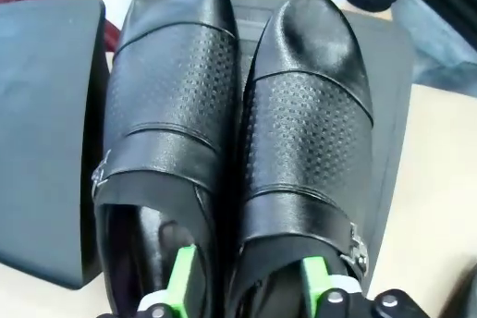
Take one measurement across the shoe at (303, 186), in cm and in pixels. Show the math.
True size ≈ 5.8 cm
Endpoints: (243, 182), (366, 192)
Size in pixels = sqrt((366 - 243)^2 + (192 - 182)^2) = 123 px
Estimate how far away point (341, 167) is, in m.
0.14
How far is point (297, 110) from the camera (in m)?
0.16
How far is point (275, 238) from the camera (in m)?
0.12
